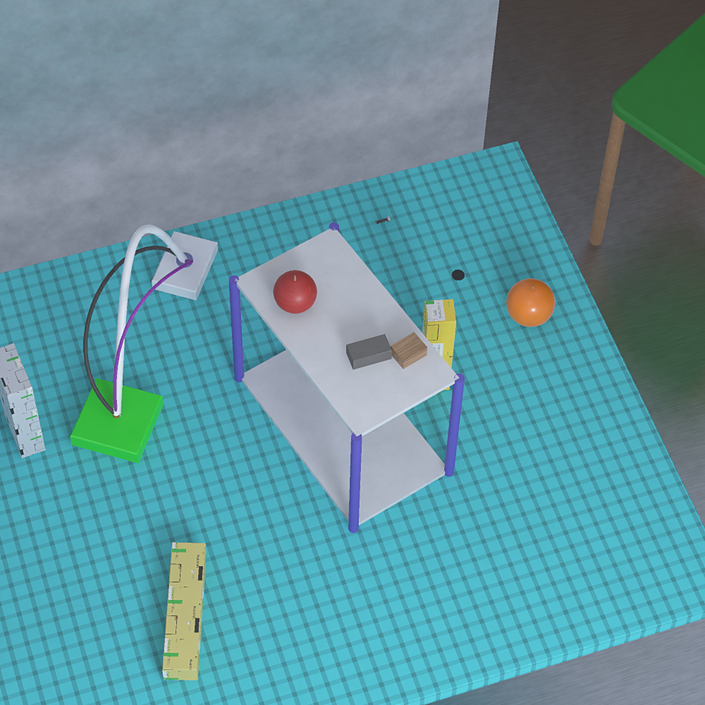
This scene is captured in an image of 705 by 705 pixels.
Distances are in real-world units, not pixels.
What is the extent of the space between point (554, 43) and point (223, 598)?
83.08 inches

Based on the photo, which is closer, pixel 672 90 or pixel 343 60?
pixel 343 60

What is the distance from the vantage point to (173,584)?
3013mm

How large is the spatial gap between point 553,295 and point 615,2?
1.708 meters

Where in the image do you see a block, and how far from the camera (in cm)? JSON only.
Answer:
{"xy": [369, 352], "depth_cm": 293.5}

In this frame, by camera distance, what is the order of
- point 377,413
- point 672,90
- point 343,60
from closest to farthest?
point 377,413 → point 343,60 → point 672,90

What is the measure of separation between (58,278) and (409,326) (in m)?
0.681

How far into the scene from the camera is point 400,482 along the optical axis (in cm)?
314.8

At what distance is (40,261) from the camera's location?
11.919 ft

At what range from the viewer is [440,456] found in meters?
3.184

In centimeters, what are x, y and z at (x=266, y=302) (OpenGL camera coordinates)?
(-12.7, 7.3, -300.8)

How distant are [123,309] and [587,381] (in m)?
0.747

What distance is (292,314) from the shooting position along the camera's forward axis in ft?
9.834

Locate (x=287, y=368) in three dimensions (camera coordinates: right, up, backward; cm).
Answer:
(-10.4, -2.5, -325.9)

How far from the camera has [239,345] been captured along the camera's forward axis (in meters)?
3.166

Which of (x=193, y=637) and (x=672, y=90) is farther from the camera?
(x=672, y=90)

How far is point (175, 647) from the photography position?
295.7cm

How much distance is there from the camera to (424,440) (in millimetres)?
3189
